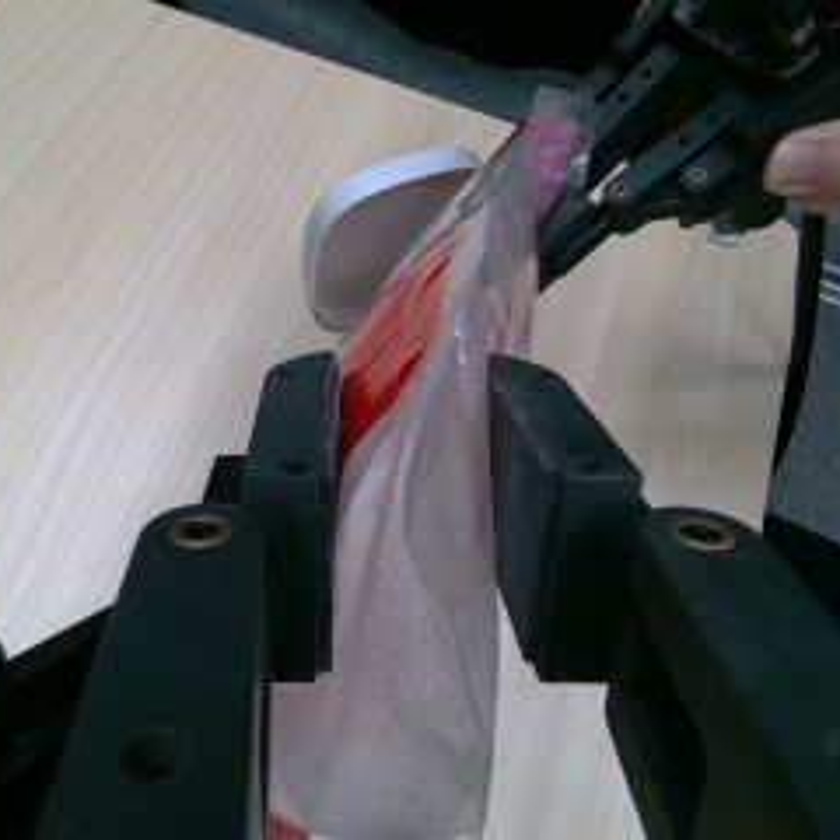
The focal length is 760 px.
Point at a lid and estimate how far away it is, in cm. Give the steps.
Location: (369, 225)
Opposite edges: (309, 299), (421, 151)
Size in pixels = sqrt((421 - 309)^2 + (299 - 151)^2) = 186 px
Actual size ≈ 6.6 cm
Distance = focal length * actual size / size in pixels = 760 * 6.6 / 186 = 27.0 cm
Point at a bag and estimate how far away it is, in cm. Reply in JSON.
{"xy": [411, 579], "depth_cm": 9.7}
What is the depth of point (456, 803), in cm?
10.0
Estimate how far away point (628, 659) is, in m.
0.081
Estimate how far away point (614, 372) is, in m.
0.440
